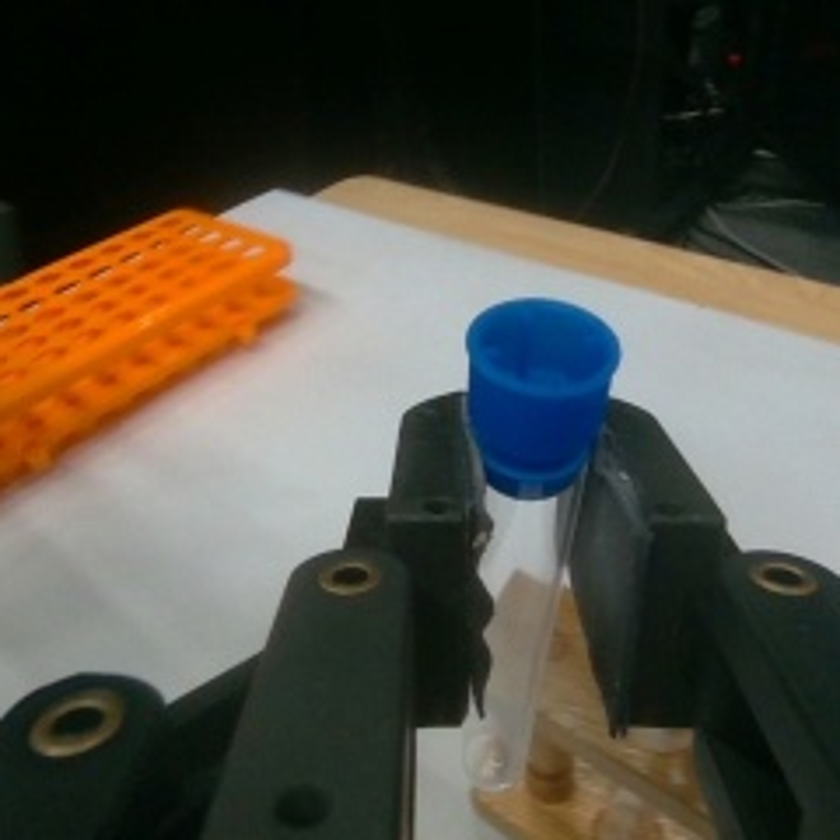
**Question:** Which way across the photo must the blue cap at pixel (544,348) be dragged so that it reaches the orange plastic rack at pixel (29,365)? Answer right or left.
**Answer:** left

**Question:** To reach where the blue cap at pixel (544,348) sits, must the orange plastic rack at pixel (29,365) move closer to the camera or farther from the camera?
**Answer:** closer

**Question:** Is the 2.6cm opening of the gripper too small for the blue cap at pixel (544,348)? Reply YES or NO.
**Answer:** NO

